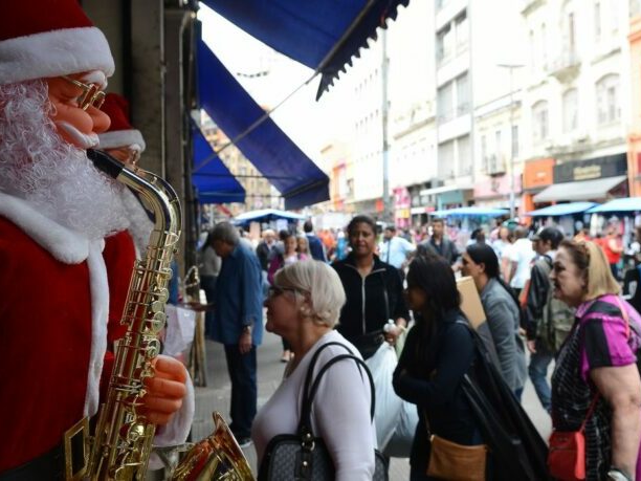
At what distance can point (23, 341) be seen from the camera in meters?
1.32

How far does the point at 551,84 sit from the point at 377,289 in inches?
1080

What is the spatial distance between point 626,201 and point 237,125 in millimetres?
13080

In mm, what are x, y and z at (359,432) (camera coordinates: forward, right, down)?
(2255, 136, 665)

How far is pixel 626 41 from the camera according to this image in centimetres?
2411

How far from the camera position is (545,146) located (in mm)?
30120

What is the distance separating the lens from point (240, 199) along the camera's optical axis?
54.6 ft

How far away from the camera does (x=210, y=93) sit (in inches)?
385

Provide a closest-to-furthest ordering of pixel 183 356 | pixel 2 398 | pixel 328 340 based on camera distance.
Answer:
1. pixel 2 398
2. pixel 328 340
3. pixel 183 356

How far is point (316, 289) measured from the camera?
9.04ft

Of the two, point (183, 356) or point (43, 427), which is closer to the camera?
point (43, 427)

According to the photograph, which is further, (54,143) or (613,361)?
(613,361)

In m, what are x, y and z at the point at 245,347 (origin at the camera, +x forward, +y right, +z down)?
(6.14, -0.71, 1.01)

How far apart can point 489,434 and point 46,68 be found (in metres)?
2.54

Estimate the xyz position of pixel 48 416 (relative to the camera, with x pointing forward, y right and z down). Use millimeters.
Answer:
(1388, -578, 374)

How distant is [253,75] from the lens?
12.6 m

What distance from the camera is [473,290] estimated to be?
14.2 ft

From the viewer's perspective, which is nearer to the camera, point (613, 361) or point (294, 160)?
point (613, 361)

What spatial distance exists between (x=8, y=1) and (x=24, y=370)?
0.84 m

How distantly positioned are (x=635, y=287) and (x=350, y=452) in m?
8.64

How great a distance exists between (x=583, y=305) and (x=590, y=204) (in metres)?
19.6

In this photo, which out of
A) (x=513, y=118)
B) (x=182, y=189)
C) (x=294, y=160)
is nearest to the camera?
(x=182, y=189)

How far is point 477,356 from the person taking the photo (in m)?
3.28
